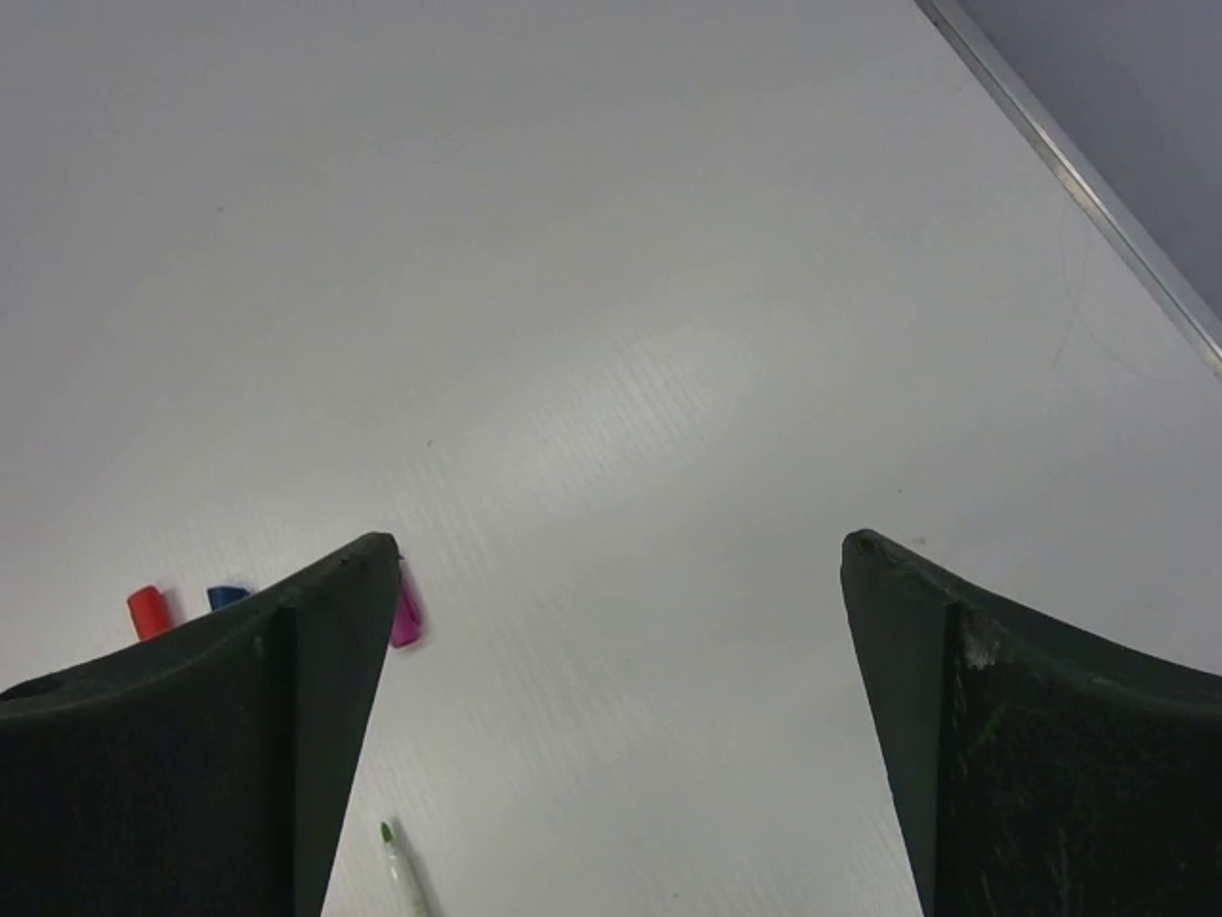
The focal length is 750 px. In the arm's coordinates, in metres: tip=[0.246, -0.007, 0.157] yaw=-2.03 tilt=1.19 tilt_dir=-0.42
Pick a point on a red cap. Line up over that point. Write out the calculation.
Red cap: pixel (146, 602)
Going straight down, the gripper lands at: (664, 619)
Error right in the picture: about -0.209 m
Error up in the picture: about 0.008 m
Picture right, in the arm's axes = (cos(yaw), sin(yaw)) = (cos(-2.03), sin(-2.03)) = (-0.443, -0.896)
Picture up, in the arm's axes = (-sin(yaw), cos(yaw)) = (0.896, -0.443)
Move = error right * picture right + error up * picture up = -0.209 * (-0.443, -0.896) + 0.008 * (0.896, -0.443) = (0.100, 0.184) m
New position = tip + move = (0.246, -0.007) + (0.100, 0.184) = (0.346, 0.177) m
Length of the move = sqrt(0.100^2 + 0.184^2) = 0.209 m
Lined up already (within 0.02 m)? 0.209 >= 0.02, so no
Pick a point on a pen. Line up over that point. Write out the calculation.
Pen: pixel (405, 877)
Going straight down, the gripper lands at: (664, 619)
Error right in the picture: about -0.095 m
Error up in the picture: about -0.092 m
Picture right, in the arm's axes = (cos(yaw), sin(yaw)) = (cos(-2.03), sin(-2.03)) = (-0.443, -0.896)
Picture up, in the arm's axes = (-sin(yaw), cos(yaw)) = (0.896, -0.443)
Move = error right * picture right + error up * picture up = -0.095 * (-0.443, -0.896) + (-0.092) * (0.896, -0.443) = (-0.040, 0.126) m
New position = tip + move = (0.246, -0.007) + (-0.040, 0.126) = (0.206, 0.119) m
Length of the move = sqrt((-0.040)^2 + 0.126^2) = 0.132 m
Lined up already (within 0.02 m)? 0.132 >= 0.02, so no
